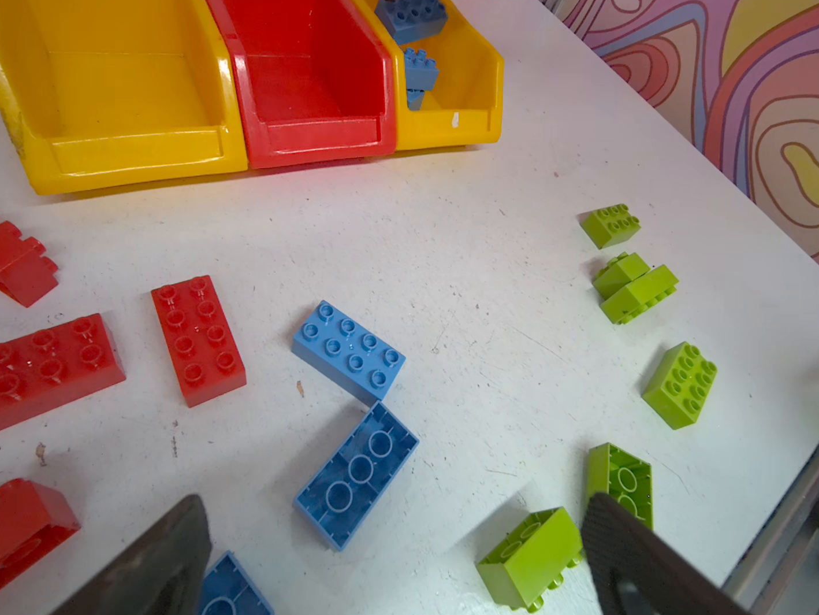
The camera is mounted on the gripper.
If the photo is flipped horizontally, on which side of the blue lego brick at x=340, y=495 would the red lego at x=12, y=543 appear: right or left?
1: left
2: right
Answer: 2
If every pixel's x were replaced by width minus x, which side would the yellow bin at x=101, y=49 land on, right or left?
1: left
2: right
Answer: 2
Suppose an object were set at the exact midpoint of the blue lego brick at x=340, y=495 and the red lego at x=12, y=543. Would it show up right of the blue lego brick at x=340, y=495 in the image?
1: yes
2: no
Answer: 2
